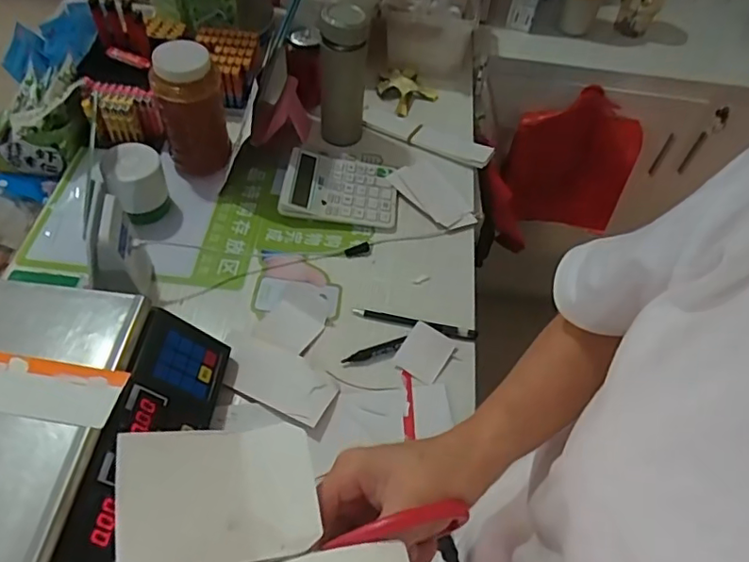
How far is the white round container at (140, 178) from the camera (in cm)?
75.2
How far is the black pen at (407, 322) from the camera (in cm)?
69.7
